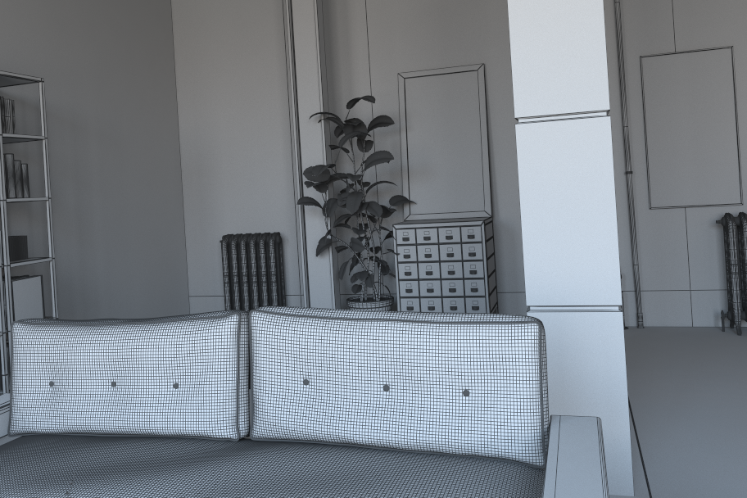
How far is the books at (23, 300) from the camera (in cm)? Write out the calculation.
Edge pixels: (24, 275), (24, 319)
Real span ≈ 29.6 cm
Span in the image = 319 - 275 = 44 px
Focal length ≈ 730 px
Depth = focal length · real span / span in the image = 730 · 29.6 / 44 = 491.1 cm
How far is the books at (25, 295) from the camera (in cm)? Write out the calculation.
Edge pixels: (27, 275), (27, 318)
Real span ≈ 28.9 cm
Span in the image = 318 - 275 = 43 px
Depth = focal length · real span / span in the image = 730 · 28.9 / 43 = 490.6 cm
